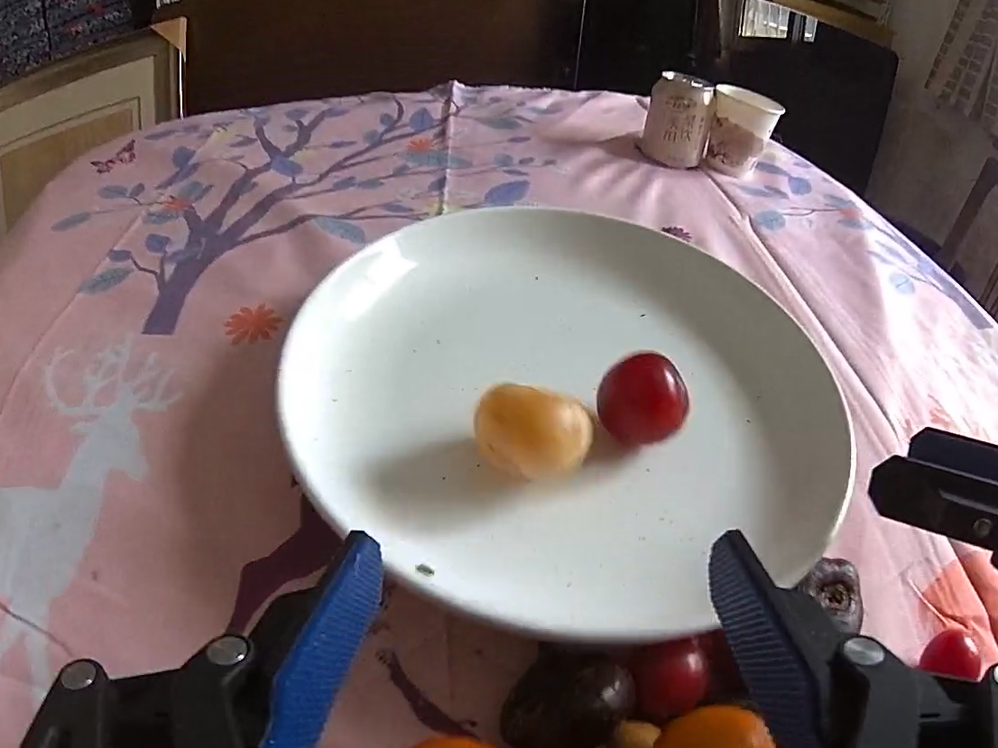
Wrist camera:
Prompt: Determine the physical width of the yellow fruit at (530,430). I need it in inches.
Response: 1.7

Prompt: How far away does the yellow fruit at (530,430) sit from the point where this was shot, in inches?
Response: 7.7

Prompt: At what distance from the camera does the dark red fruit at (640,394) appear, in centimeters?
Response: 21.8

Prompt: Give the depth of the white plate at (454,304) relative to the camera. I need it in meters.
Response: 0.289

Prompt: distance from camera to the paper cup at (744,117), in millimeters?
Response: 471

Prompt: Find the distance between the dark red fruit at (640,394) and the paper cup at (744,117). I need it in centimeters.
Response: 40.7

